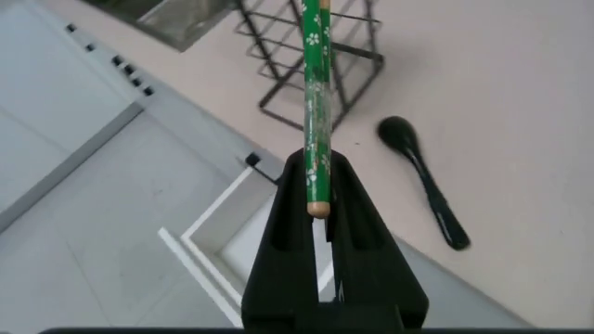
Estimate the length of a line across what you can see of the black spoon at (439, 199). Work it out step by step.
Actual size ≈ 15.3 cm
Endpoints: (387, 118), (468, 245)
Apparent size = √((468 − 387)² + (245 − 118)²) = 151 px
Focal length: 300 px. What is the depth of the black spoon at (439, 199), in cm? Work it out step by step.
Distance from the camera = focal length × actual size ÷ apparent size = 300 × 15.3 ÷ 151 = 30.4 cm
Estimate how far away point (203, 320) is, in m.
1.054
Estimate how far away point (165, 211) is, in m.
1.309
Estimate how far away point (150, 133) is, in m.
1.559
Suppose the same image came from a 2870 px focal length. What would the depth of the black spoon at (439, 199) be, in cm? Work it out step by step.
Distance from the camera = focal length × actual size ÷ apparent size = 2870 × 15.3 ÷ 151 = 290.8 cm
